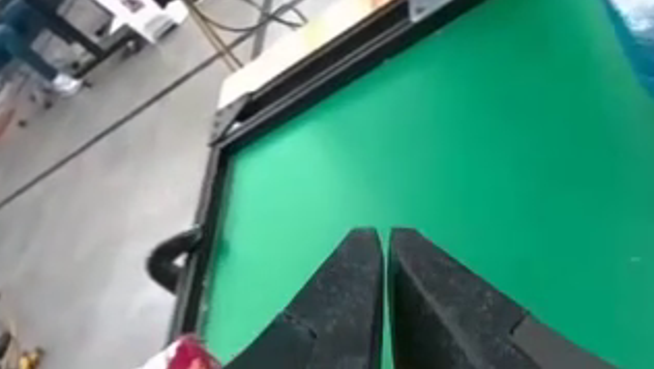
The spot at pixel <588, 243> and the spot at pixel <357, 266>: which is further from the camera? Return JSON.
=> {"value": "spot at pixel <588, 243>"}
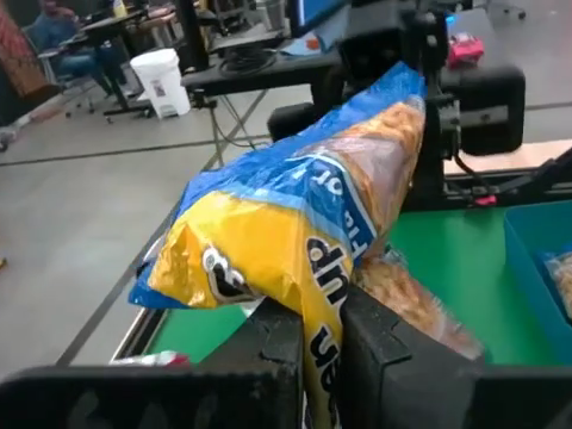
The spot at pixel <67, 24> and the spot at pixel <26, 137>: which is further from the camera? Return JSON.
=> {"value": "spot at pixel <26, 137>"}
